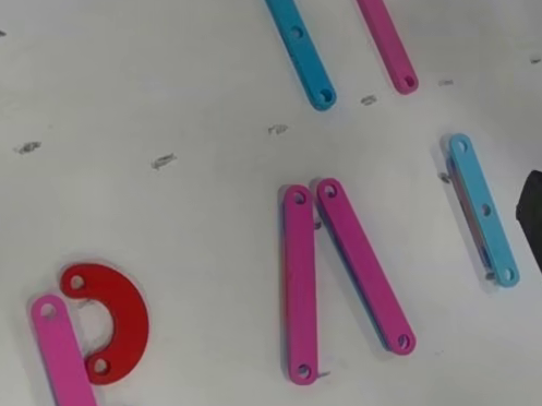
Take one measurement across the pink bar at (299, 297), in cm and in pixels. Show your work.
Physical size ≈ 13.0 cm
Edge pixels: (297, 185), (302, 384)
Size in pixels = √((302 - 297)² + (384 - 185)²) = 199 px
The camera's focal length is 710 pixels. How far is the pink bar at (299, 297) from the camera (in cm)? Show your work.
Distance = focal length · physical size / size in pixels = 710 · 13.0 / 199 = 46.4 cm
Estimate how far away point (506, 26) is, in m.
0.593
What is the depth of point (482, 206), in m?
0.527
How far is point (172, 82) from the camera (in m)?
0.470
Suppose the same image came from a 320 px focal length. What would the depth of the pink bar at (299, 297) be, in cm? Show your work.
Distance = focal length · physical size / size in pixels = 320 · 13.0 / 199 = 20.9 cm
